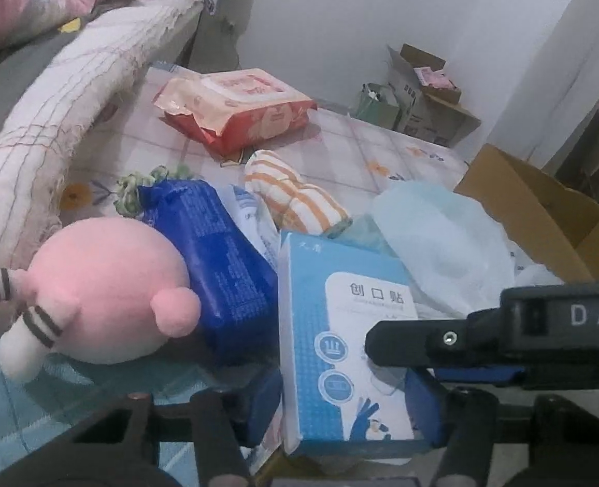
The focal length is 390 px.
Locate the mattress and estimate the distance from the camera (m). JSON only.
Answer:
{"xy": [371, 146], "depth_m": 0.563}

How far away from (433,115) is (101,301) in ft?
5.898

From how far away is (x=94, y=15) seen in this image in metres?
0.611

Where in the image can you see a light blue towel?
[3,395]

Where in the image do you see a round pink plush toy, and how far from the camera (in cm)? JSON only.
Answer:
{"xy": [107, 291], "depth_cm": 14.8}

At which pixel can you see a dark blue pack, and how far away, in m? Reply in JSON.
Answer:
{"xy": [215, 260], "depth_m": 0.216}

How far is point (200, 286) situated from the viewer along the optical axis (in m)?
0.206

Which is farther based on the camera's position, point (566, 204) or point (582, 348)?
point (566, 204)

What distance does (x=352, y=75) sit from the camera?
74.28 inches

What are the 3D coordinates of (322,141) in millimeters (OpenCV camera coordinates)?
(29, -140, 517)

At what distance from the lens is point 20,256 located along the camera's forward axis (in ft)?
0.612

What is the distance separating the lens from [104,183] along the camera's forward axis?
0.310m

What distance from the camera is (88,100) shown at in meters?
0.289

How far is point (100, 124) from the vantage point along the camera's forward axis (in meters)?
0.369

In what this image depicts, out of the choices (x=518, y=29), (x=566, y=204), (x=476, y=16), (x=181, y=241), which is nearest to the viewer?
(x=181, y=241)

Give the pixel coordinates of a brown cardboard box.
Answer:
(547,203)

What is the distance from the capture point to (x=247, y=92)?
42.6 centimetres

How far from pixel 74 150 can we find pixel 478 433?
0.993 ft

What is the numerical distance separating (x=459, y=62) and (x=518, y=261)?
1.924 metres

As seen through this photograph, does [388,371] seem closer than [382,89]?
Yes

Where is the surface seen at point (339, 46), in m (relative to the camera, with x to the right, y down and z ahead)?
(0.177, -1.007, 1.776)

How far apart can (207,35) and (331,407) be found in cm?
192.5
